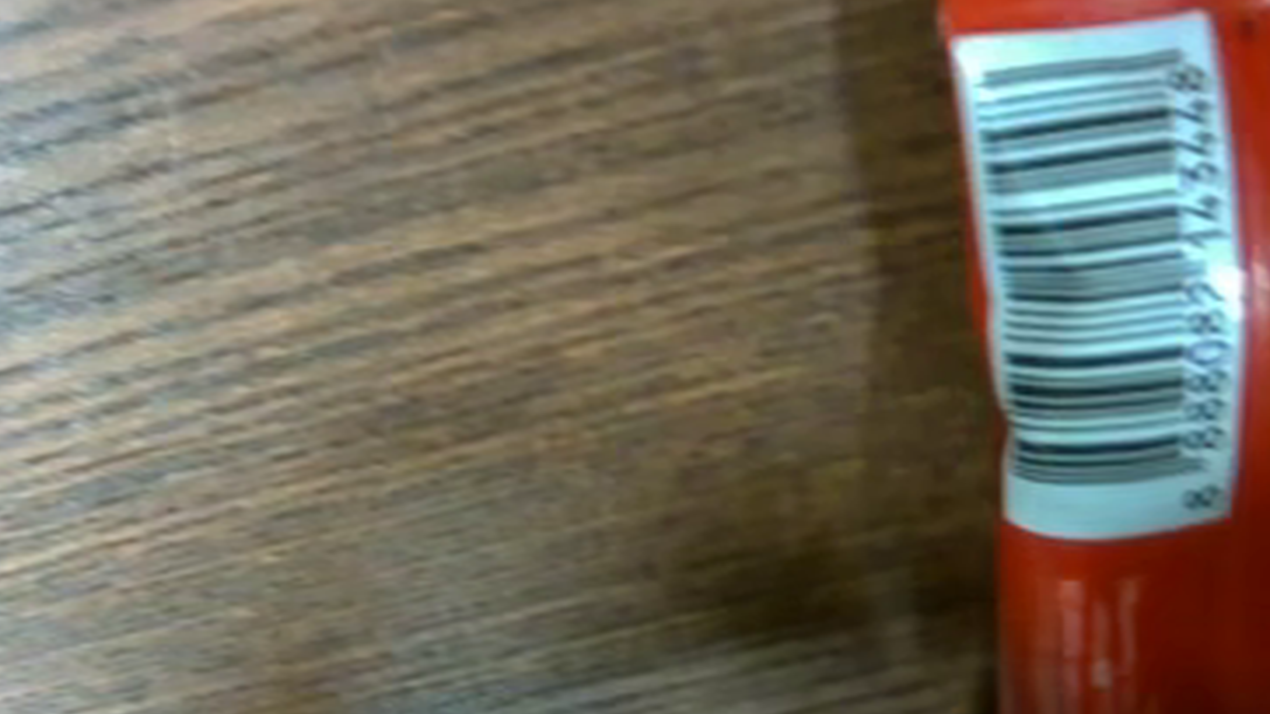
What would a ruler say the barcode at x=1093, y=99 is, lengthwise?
1.3 inches
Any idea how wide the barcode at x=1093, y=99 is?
0.6 inches
